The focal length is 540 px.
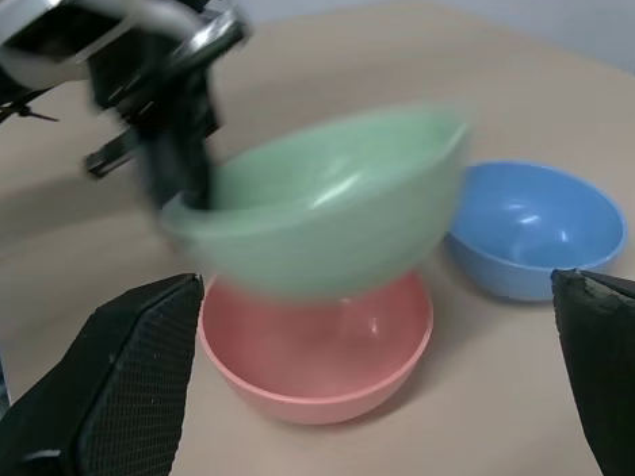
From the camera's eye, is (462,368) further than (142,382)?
Yes

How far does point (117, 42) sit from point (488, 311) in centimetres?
27.6

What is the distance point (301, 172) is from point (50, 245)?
0.231 meters

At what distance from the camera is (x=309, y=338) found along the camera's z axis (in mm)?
332

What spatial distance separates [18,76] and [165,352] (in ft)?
0.821

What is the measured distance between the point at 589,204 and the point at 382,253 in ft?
0.814

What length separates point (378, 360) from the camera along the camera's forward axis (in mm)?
318

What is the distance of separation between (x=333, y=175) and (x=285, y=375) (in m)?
0.119

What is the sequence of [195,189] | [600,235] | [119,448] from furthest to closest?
1. [600,235]
2. [195,189]
3. [119,448]

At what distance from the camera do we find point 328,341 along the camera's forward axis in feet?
1.087

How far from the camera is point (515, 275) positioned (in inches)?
12.78

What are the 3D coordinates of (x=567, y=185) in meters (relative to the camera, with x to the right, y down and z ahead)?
(0.192, -0.040, 0.402)

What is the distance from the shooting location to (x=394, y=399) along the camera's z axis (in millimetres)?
307

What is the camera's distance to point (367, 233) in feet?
0.682

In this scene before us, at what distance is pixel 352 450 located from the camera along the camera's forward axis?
28.3 centimetres

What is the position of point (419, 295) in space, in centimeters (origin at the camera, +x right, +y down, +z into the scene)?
(6.0, 3.4, 31.3)

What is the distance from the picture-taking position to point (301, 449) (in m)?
0.284

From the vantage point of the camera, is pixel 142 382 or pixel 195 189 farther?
pixel 195 189

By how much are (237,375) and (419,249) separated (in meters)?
0.130

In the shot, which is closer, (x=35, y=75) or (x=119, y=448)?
(x=119, y=448)

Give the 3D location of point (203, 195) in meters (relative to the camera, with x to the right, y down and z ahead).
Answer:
(-0.056, -0.021, 0.262)

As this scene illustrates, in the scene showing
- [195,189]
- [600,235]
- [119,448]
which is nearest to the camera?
[119,448]

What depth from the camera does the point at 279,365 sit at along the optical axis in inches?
12.37
